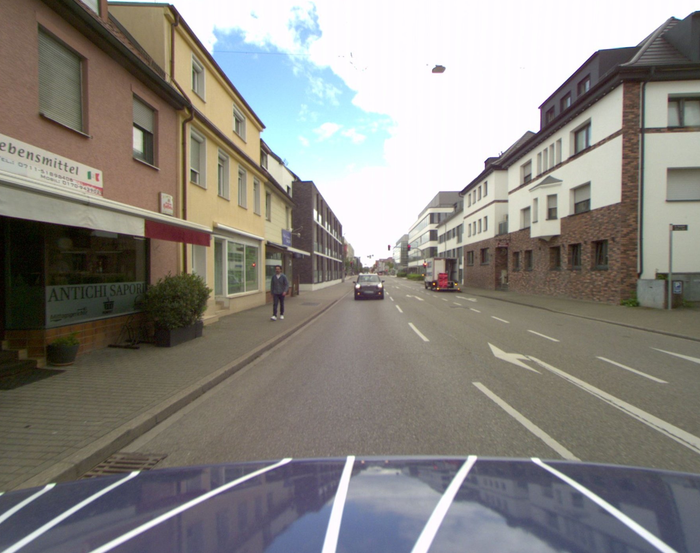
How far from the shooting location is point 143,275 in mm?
7976

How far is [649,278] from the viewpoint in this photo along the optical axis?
14349 millimetres

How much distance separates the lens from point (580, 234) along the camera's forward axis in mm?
17291

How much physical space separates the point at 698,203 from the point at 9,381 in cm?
2111

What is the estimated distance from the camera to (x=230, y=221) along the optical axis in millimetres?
12461

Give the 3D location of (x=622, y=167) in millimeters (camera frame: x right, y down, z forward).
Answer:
(10956, -4406, 14427)

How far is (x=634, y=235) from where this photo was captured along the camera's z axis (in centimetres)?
1432

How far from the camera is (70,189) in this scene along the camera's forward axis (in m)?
5.97

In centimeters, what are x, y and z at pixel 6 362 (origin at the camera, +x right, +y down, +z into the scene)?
(-508, 126, 533)

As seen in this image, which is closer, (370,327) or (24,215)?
(24,215)

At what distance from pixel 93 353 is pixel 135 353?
2.33 feet

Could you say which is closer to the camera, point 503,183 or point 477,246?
point 503,183

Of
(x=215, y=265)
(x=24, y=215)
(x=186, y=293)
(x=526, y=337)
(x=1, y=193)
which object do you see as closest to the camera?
(x=1, y=193)

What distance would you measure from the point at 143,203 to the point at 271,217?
32.8ft

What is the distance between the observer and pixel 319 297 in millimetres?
23922

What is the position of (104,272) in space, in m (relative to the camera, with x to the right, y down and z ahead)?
(-5.95, -0.10, 8.73)

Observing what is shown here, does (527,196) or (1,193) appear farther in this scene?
(527,196)

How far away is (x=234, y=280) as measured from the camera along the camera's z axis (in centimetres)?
1315

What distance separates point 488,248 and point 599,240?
15054mm

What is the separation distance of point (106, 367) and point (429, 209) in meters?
76.7

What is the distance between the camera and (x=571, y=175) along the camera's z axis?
1795 cm

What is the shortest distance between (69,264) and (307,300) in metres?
12.2

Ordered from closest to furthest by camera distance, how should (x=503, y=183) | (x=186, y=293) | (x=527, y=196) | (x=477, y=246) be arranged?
(x=186, y=293)
(x=527, y=196)
(x=503, y=183)
(x=477, y=246)
